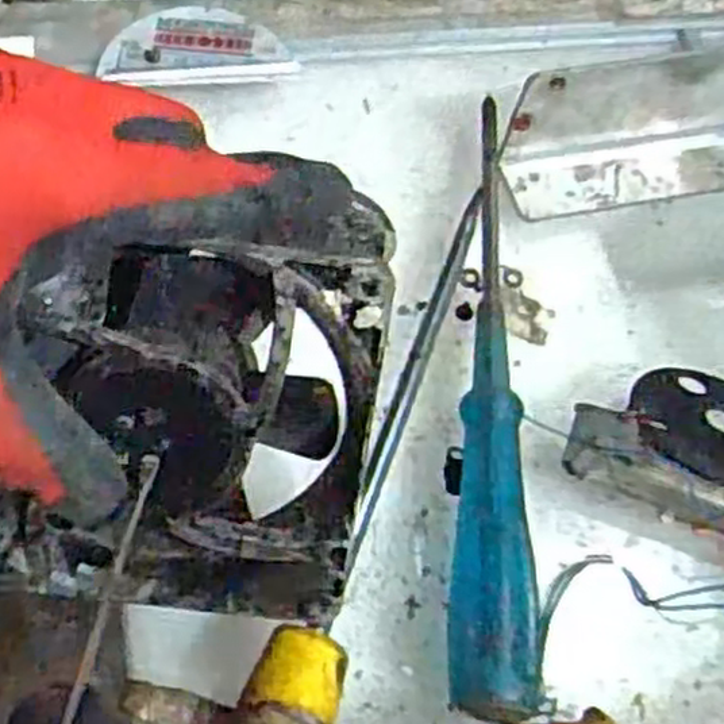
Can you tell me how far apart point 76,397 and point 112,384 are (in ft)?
0.03

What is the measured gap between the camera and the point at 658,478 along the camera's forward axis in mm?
331

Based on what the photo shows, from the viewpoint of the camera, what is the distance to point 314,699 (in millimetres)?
281

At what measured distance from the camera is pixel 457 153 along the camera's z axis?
42.0 centimetres

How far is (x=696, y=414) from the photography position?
35.7 centimetres

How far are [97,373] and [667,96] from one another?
27.7 cm

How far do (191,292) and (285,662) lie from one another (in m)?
0.11

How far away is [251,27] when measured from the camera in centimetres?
42.6

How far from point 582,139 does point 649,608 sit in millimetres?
192

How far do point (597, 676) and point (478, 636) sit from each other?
0.148ft

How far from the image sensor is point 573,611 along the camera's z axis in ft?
1.07

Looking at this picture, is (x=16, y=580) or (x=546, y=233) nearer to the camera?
(x=16, y=580)

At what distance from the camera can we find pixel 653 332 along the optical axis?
384 mm

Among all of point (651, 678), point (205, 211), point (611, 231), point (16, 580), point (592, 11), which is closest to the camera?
point (205, 211)

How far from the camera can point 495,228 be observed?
394 mm

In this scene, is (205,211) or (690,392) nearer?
(205,211)

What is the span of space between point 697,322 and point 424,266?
0.352 ft

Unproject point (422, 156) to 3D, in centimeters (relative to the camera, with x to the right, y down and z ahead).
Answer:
(2.6, -9.0, 41.7)

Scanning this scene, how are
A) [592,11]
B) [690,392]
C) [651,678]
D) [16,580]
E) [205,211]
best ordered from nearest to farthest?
[205,211] < [16,580] < [651,678] < [690,392] < [592,11]

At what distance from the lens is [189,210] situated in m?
0.23

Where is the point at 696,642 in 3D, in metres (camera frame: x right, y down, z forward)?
(0.108, 0.090, 0.332)

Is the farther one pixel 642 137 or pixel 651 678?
pixel 642 137

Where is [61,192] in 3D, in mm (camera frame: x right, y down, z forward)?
(-68, -39, 212)
